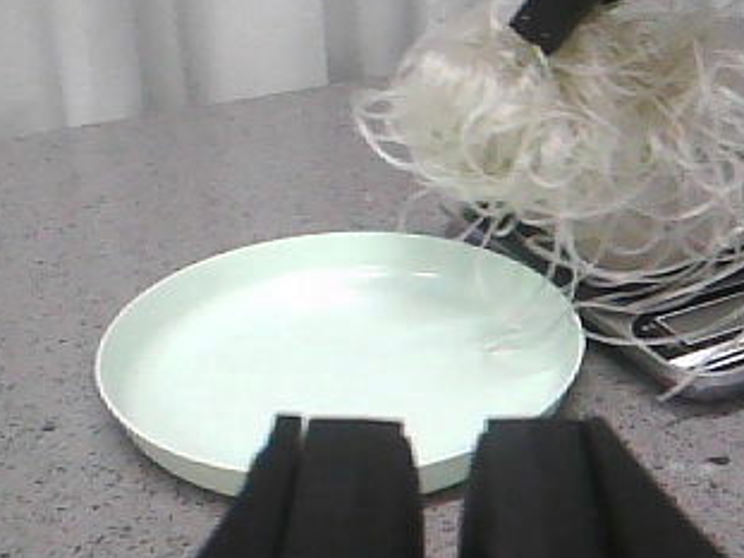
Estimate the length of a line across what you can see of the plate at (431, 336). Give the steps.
True size ≈ 18.2 cm
Edge pixels: (96, 365), (579, 359)
Apparent size = sqrt((579 - 96)^2 + (365 - 359)^2) = 483 px
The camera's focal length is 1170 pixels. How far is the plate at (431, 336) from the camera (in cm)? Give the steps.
Depth = focal length * true size / apparent size = 1170 * 18.2 / 483 = 44.1 cm
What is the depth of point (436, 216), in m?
0.610
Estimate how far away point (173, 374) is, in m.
0.458
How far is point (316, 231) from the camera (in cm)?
59.9
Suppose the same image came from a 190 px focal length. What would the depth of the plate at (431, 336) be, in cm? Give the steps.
Depth = focal length * true size / apparent size = 190 * 18.2 / 483 = 7.2 cm
